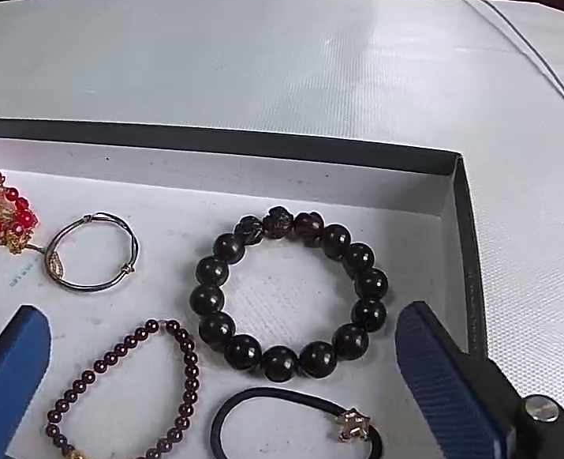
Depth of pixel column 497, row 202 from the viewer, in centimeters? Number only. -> 25.3
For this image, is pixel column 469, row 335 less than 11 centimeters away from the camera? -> no
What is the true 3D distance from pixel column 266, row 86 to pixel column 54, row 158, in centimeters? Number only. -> 15.3
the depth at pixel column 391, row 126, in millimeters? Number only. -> 297
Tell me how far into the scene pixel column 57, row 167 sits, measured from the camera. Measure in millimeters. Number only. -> 263
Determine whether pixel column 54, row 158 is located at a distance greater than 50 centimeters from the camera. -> no
